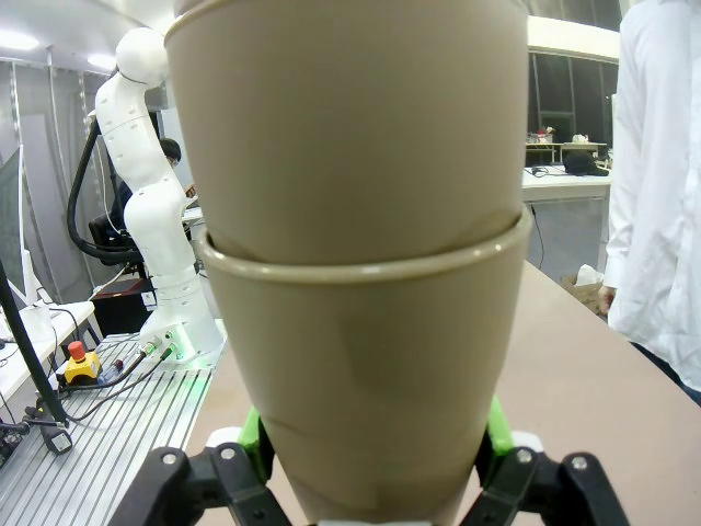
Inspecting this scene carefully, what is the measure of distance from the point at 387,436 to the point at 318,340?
30 mm

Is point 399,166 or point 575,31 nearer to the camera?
point 399,166

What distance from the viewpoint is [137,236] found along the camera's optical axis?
0.695m

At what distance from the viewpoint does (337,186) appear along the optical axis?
5.6 centimetres

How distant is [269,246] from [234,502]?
62 millimetres

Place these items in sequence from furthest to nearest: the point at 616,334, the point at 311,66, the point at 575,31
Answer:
the point at 575,31 > the point at 616,334 > the point at 311,66

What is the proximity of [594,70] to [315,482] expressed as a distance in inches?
314.20

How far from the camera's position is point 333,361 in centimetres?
7.0

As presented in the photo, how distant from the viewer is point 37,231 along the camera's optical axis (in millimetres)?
2966

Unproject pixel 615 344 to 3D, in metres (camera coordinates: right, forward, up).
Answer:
(0.377, 0.469, -0.098)

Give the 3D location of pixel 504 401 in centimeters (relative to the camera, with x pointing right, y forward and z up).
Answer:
(17.9, 42.0, -14.6)

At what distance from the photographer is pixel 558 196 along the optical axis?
1690mm

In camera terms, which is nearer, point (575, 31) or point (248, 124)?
point (248, 124)

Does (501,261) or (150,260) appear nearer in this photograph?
(501,261)

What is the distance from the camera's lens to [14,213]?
2.175 ft

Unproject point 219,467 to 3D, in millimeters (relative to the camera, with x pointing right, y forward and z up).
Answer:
(-34, 89, -49)

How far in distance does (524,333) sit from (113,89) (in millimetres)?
862

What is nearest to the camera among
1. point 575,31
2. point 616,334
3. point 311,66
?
point 311,66

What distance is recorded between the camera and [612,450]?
1.013ft

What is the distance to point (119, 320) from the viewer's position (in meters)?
2.064

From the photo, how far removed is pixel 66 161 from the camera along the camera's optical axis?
352.7cm

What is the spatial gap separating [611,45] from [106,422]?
8219 millimetres

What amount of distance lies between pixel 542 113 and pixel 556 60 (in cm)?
107.6
